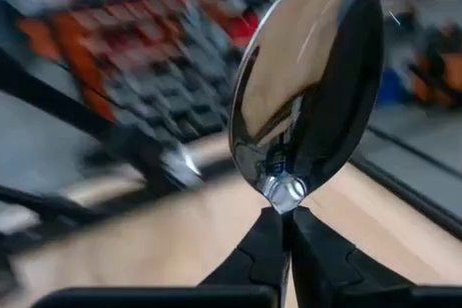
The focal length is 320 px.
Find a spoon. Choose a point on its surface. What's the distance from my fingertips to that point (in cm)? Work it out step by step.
Where the fingertips would meet: pixel (282, 220), depth ≈ 10.9 cm
Spoon: pixel (307, 77), depth ≈ 10.1 cm
Forward = object depth - fingertip depth = 10.1 - 10.9 = -0.8 cm
Right of the fingertips ≈ 0.7 cm
Down from the fingertips ≈ -4.6 cm
Straight-line distance = sqrt(forward^2 + right^2 + down^2) = sqrt((-0.8)^2 + 0.7^2 + (-4.6)^2) = 4.7 cm
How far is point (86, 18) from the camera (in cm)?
192.5
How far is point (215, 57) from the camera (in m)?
2.067
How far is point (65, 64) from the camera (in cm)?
205.5
